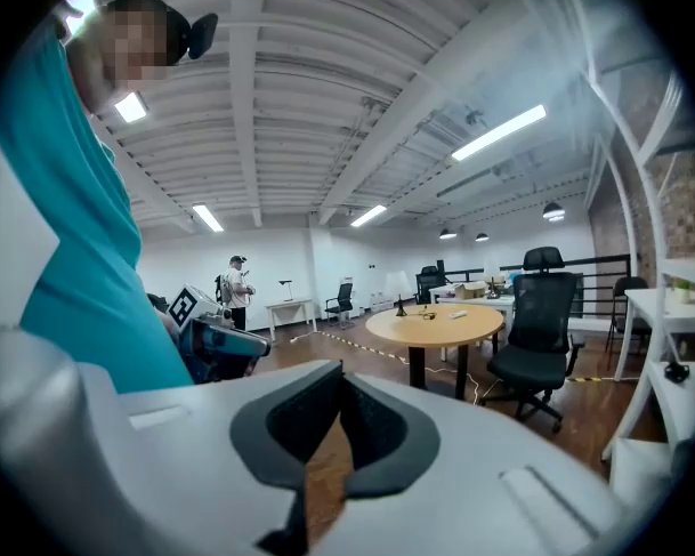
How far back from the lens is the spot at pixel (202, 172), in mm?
Approx. 1969 mm
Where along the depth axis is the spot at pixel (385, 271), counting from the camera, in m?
Approx. 4.699 m
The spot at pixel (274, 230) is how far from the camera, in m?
Approx. 4.042 m
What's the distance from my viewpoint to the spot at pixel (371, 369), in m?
Approx. 1.843 m
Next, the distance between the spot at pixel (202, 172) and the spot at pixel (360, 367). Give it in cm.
Approx. 369.7 cm
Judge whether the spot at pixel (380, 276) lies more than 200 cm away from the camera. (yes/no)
Yes
